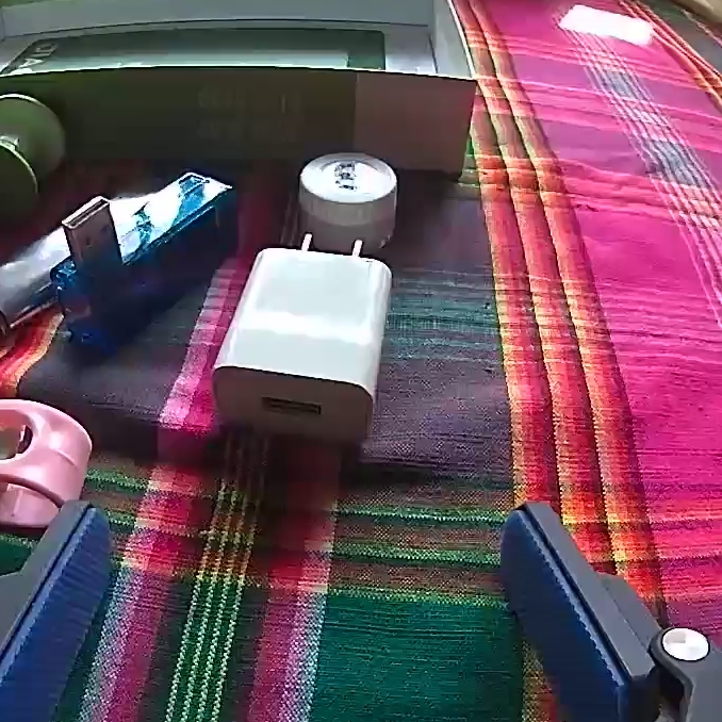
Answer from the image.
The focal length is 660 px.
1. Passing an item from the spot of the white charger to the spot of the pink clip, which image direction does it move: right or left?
left
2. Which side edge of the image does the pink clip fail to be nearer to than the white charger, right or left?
right
